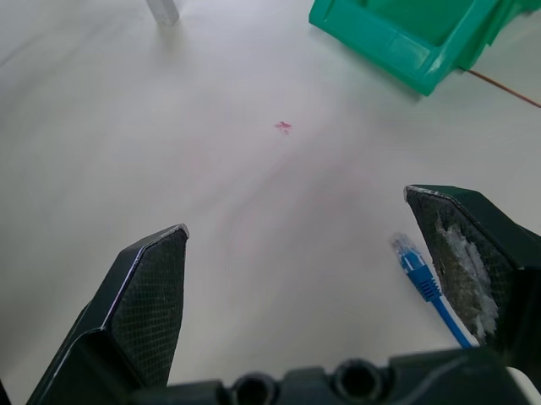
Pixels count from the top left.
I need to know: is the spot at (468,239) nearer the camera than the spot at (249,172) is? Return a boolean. True
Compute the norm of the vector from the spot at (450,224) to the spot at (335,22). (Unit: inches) About 8.9 in
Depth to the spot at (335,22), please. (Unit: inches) About 9.9 in
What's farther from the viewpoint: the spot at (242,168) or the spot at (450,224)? The spot at (242,168)
